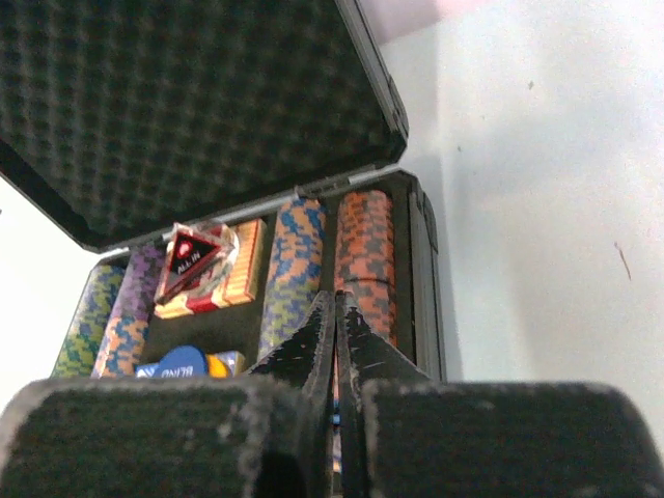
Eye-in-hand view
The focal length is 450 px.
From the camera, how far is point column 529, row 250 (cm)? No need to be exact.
about 29 cm

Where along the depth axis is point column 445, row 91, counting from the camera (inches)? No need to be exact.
about 16 in

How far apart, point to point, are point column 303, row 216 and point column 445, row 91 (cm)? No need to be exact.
about 20 cm

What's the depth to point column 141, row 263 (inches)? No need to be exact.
about 15 in

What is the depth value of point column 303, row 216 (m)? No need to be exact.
about 0.31 m

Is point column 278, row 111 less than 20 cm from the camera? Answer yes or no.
no

